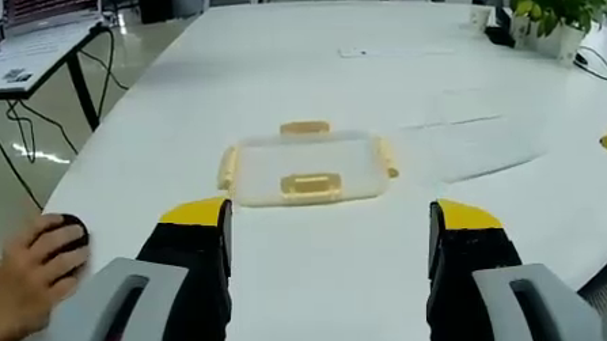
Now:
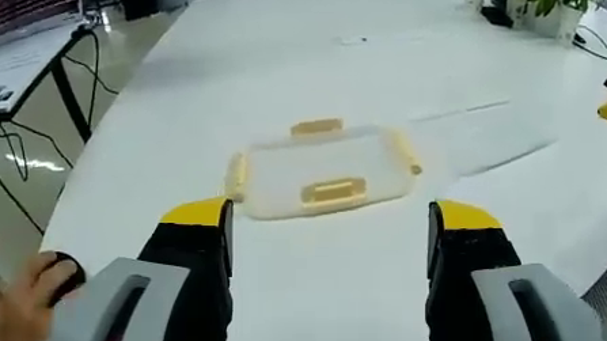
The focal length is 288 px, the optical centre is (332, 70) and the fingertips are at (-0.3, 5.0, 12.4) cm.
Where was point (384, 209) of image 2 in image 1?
[361, 206]
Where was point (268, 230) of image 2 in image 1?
[252, 217]
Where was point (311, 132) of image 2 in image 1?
[300, 132]
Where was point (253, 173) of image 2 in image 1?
[242, 165]
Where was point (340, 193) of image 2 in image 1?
[317, 187]
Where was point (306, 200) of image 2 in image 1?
[286, 191]
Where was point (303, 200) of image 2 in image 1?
[283, 190]
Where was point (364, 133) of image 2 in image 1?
[352, 137]
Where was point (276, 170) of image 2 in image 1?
[264, 164]
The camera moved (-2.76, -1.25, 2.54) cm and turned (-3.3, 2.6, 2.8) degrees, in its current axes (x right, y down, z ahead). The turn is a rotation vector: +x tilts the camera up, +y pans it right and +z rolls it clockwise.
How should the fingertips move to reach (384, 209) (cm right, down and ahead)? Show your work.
Same point in image 1: (361, 206)
Lens distortion: too large to triangulate
Depth ≈ 25.0 cm
Right of the camera ≈ 5.1 cm
Down from the camera ≈ 13.4 cm
From the fingertips = (right, down, depth) - fingertips = (5.1, 13.4, 25.0) - (-0.3, 5.0, 12.4) = (5.4, 8.4, 12.6) cm
Between the fingers? no
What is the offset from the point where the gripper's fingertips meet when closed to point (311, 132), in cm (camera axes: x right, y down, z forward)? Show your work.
Same point in image 1: (300, 132)
Lens distortion: small
With the camera's turn undone = (300, 132) rotated by (3.3, -2.6, -2.8) degrees = (290, 117)
Disparity in x = 290 - 311 = -21 px
Pixels from centre = 290 - 332 = -42 px
Depth = (focal length * move right - pixels from centre * move ahead) / disparity = (288 * (-2.76) - (-42) * 2.54) / (-21) = (-794.88 - (-106.68)) / (-21) = -688.2 / (-21) = 32.8 cm
Right of the camera = (x - centre x) * depth / focal length = (311 - 332) * 32.8 / 288 = -2.4 cm
Down from the camera = (y - centre y) * depth / focal length = (132 - 70) * 32.8 / 288 = 7.1 cm
From the fingertips = (right, down, depth) - fingertips = (-2.4, 7.1, 32.8) - (-0.3, 5.0, 12.4) = (-2.1, 2.1, 20.4) cm
Between the fingers? no
